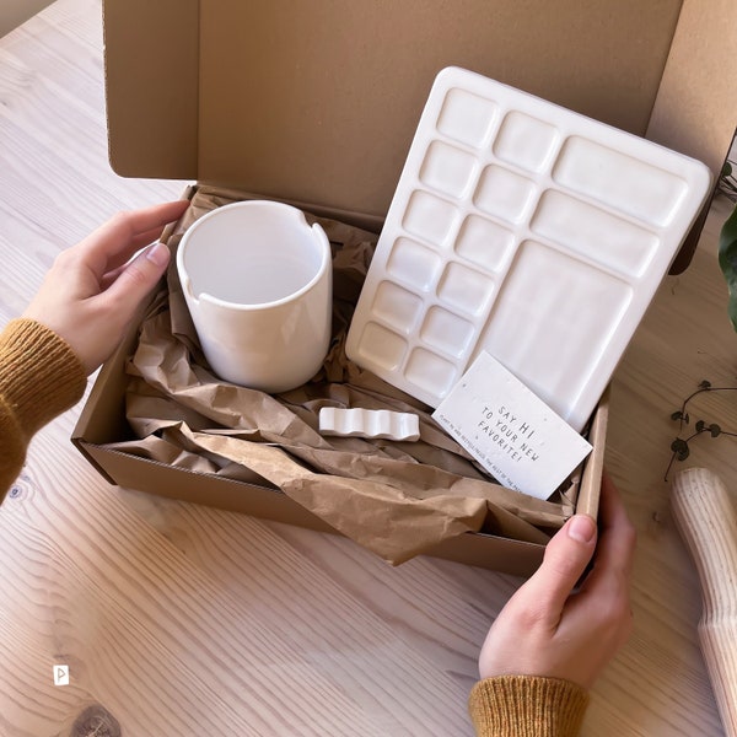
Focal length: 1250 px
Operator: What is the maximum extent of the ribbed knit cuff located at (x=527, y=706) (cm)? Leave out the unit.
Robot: 6.4
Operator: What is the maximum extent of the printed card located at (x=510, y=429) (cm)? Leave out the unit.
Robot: 8.8
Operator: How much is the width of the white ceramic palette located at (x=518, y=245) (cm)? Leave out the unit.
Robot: 19.0
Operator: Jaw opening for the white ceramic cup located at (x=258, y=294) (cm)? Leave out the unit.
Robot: 9.2
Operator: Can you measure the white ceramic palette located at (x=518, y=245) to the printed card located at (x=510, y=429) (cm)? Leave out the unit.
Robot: 11.2
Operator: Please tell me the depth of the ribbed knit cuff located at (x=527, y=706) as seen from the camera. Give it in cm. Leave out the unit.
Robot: 67.8
